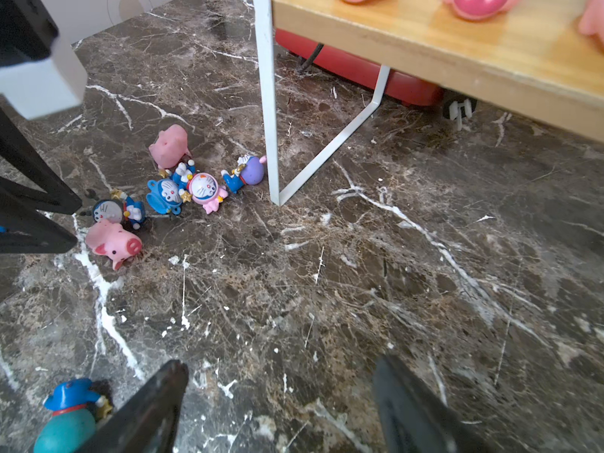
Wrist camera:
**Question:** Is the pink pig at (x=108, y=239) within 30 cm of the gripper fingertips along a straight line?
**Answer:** Yes.

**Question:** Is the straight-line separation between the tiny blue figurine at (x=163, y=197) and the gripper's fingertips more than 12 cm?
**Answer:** Yes.

